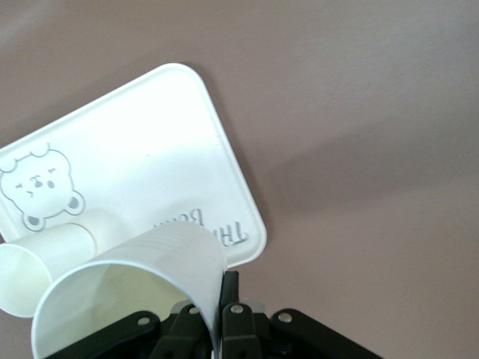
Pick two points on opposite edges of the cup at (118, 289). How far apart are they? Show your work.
Physical span ≈ 7.5 cm
Endpoints: (47, 291), (220, 287)
Span in the image = √((220 − 47)² + (291 − 287)²) = 173 px
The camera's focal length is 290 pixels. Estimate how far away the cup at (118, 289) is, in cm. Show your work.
Distance from the camera = focal length × physical span / span in the image = 290 × 7.5 / 173 = 12.6 cm
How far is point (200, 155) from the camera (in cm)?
31.1
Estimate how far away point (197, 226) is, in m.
0.184
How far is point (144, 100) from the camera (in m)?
0.307
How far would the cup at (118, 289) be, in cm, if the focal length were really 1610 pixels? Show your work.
Distance from the camera = focal length × physical span / span in the image = 1610 × 7.5 / 173 = 69.8 cm
